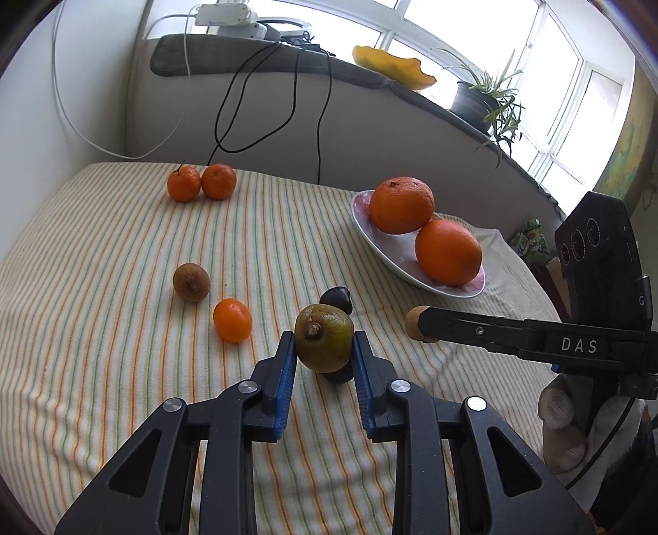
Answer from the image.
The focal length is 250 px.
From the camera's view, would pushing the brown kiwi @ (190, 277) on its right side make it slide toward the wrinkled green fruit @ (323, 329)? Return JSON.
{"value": "no"}

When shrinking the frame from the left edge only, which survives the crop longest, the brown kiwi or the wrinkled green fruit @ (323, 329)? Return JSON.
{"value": "the wrinkled green fruit"}

